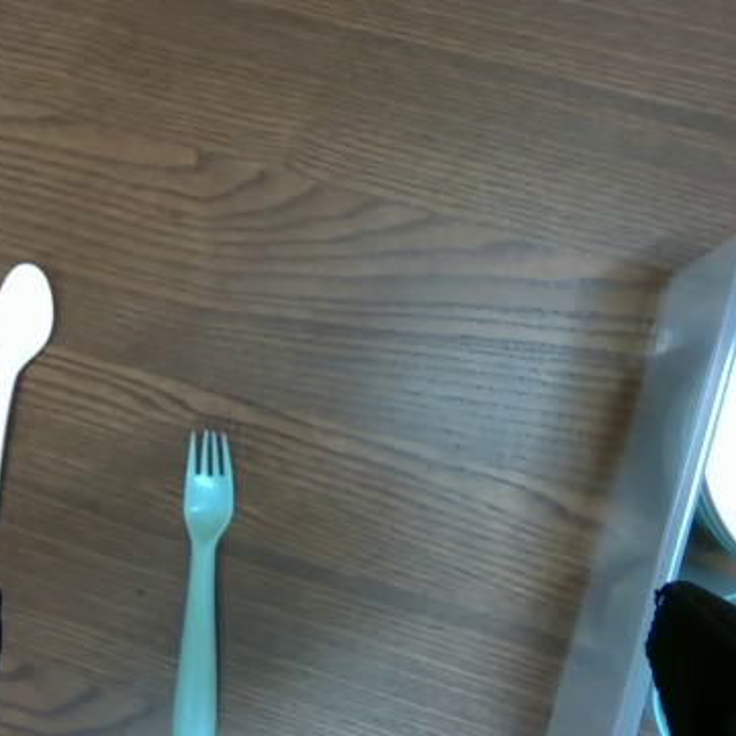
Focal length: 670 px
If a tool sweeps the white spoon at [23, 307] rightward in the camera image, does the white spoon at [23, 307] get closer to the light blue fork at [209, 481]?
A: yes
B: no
A: yes
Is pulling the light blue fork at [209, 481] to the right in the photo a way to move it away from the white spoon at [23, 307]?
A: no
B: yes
B: yes
